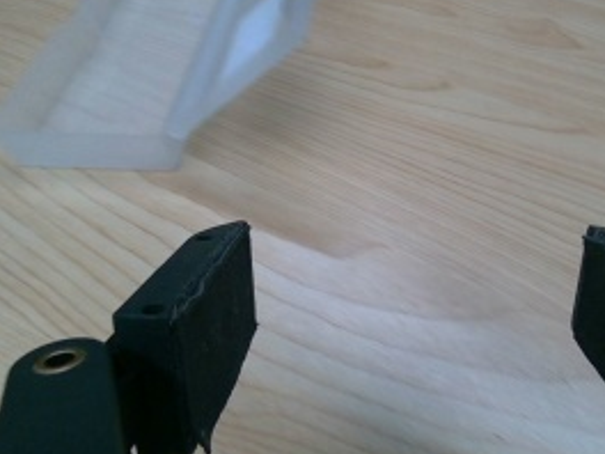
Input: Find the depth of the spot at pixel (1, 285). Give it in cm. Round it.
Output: 19
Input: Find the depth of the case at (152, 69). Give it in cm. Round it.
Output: 26
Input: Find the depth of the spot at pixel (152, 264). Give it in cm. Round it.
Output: 19
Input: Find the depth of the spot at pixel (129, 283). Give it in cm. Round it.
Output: 18
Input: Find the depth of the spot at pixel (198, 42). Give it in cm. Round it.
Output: 26
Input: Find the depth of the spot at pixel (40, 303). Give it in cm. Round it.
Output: 18
